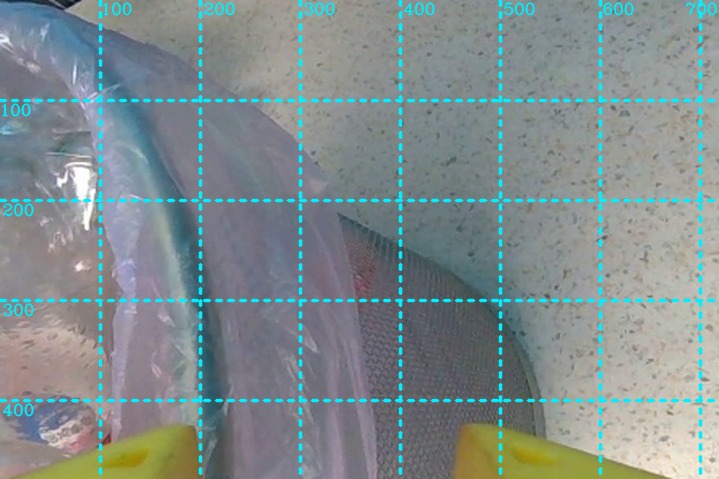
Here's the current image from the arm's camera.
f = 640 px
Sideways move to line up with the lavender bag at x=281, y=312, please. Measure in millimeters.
That's 9 mm left.
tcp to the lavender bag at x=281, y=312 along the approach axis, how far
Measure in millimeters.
Still 39 mm.
